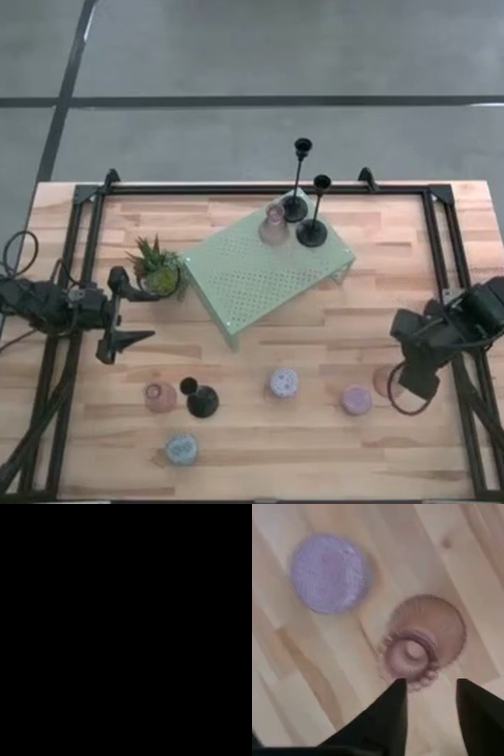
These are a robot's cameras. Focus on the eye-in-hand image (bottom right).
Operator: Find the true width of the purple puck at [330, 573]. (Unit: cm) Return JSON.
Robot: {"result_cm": 6.3}
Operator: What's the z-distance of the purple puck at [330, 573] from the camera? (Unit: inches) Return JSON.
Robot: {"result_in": 7.9}
